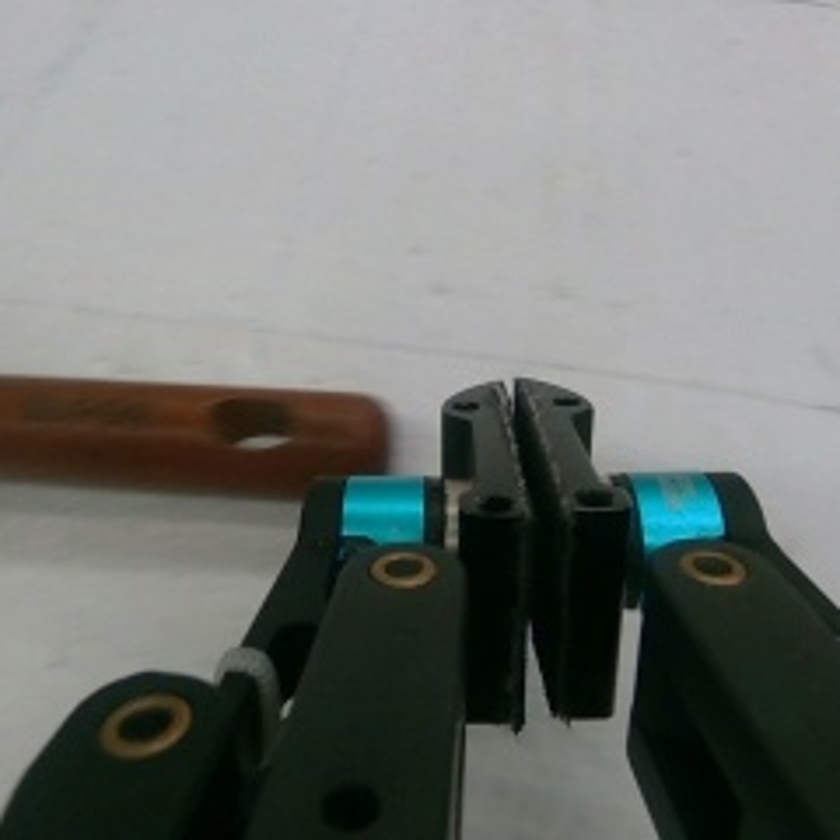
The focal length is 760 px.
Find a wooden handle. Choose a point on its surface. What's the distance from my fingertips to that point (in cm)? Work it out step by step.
Where the fingertips would meet: pixel (490, 463), depth ~ 11.2 cm
Wooden handle: pixel (19, 428), depth ~ 12.6 cm
Ahead = object depth - fingertip depth = 12.6 - 11.2 = 1.4 cm
Right of the fingertips ~ -7.7 cm
Down from the fingertips ~ -0.5 cm
Total distance = sqrt(ahead**2 + right**2 + down**2) = sqrt(1.4**2 + (-7.7)**2 + (-0.5)**2) = 7.8 cm
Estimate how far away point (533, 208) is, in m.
0.165
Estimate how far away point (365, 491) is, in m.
0.082
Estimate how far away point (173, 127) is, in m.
0.182
